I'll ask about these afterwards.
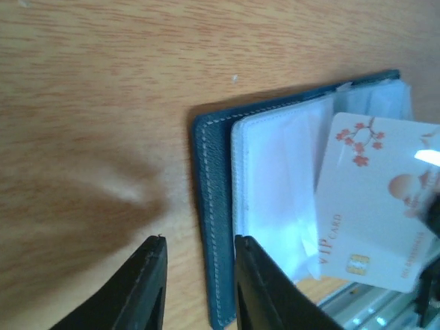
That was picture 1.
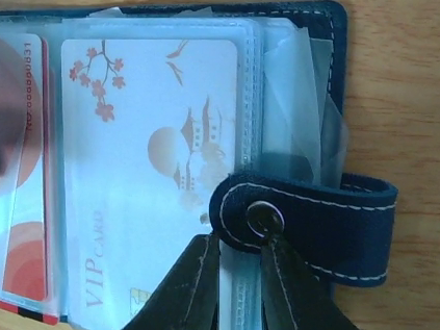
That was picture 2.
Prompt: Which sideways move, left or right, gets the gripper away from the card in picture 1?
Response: Left.

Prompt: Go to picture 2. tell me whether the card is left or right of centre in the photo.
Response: Left.

